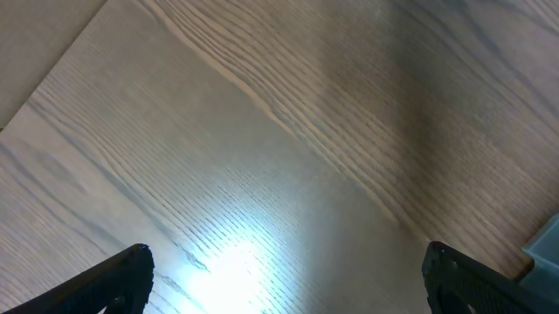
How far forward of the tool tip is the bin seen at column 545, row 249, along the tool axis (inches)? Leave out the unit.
6.7

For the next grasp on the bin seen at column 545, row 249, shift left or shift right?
right

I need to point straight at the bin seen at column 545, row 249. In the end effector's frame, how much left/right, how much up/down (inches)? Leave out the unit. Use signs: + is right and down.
[11.7, 6.3]

